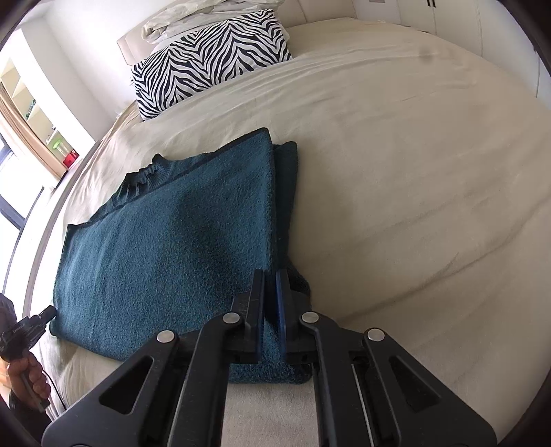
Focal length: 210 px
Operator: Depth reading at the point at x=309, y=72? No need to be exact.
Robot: 37 centimeters
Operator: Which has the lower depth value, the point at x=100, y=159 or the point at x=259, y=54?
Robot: The point at x=259, y=54
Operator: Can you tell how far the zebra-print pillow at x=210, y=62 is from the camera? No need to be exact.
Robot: 54 centimeters
